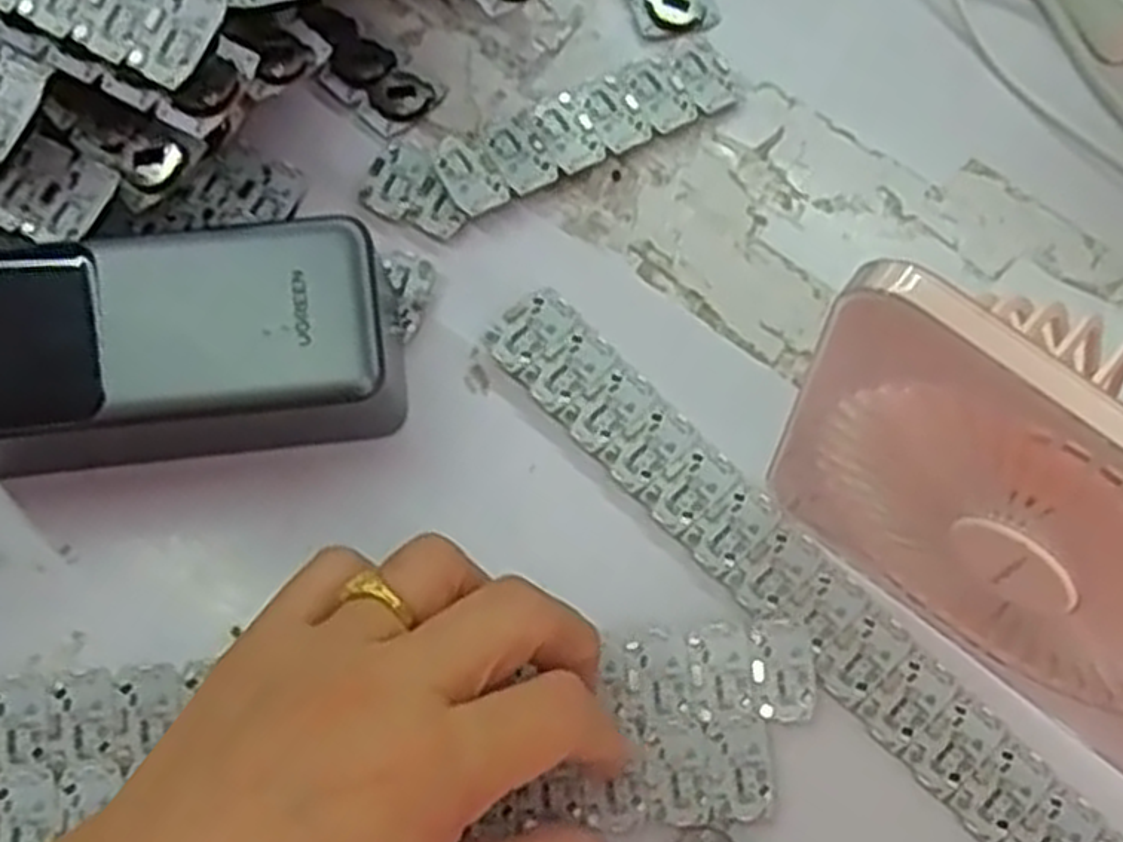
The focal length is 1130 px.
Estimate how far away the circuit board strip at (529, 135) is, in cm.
38.2
